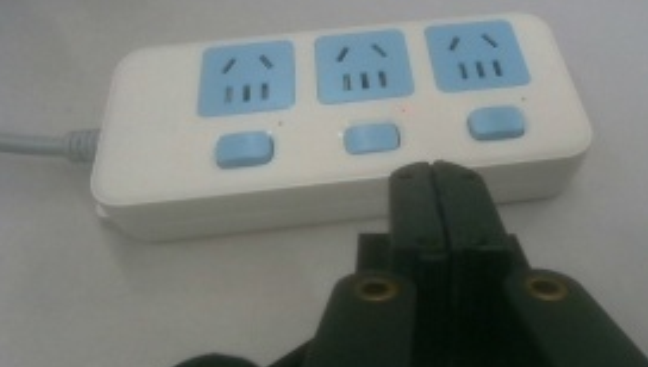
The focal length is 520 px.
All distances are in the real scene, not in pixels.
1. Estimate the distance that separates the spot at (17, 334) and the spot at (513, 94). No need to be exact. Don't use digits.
Eighteen centimetres.
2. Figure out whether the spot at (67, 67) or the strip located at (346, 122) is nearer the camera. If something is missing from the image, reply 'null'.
The strip located at (346, 122).
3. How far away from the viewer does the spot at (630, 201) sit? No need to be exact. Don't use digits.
Eighteen centimetres.
